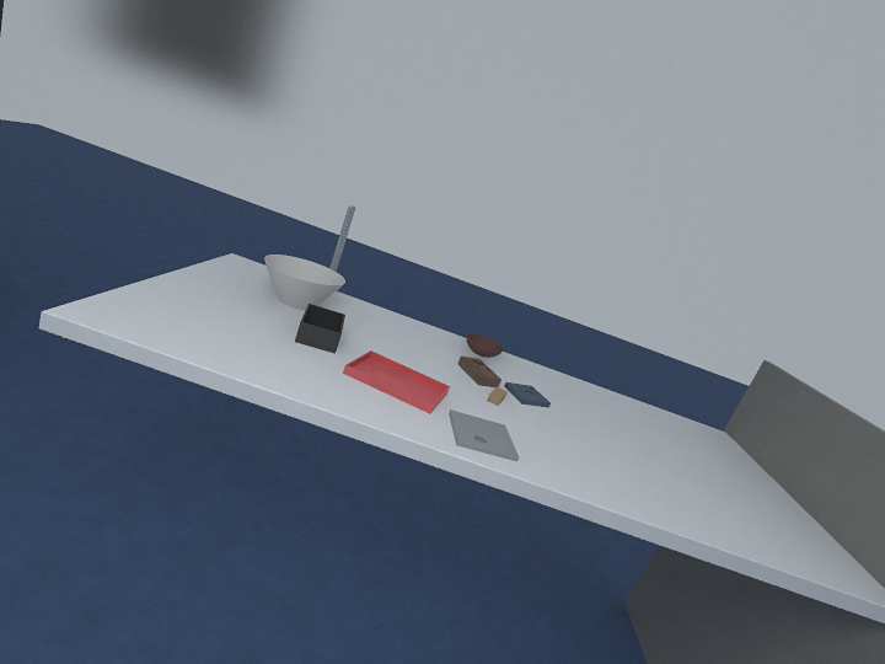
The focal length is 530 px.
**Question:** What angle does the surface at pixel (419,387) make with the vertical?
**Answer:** Roughly 89 deg.

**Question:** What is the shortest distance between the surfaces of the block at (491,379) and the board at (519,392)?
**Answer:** Roughly 2.3 cm.

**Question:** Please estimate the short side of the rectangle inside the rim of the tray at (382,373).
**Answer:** Roughly 10.6 cm.

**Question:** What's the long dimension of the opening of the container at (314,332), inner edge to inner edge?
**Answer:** Roughly 11.3 cm.

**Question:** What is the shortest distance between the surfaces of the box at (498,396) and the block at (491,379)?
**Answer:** Roughly 2.6 cm.

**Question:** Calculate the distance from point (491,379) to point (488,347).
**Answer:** Roughly 23.9 cm.

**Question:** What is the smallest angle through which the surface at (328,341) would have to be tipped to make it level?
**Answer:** Roughly 90 deg.

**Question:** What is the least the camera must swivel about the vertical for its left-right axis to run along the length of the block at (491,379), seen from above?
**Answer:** Roughly 63 deg.

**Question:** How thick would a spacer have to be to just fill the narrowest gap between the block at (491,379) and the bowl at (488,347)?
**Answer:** Roughly 6.4 cm.

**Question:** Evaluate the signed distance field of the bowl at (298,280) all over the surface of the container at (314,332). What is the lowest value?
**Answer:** Roughly 3.5 cm.

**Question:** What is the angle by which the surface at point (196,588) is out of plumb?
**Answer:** Roughly 90 deg.

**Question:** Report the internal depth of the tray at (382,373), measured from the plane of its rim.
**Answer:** Roughly 1.3 cm.

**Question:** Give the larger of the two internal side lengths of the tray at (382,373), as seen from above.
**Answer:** Roughly 16.2 cm.

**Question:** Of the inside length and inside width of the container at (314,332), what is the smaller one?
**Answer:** Roughly 6.8 cm.

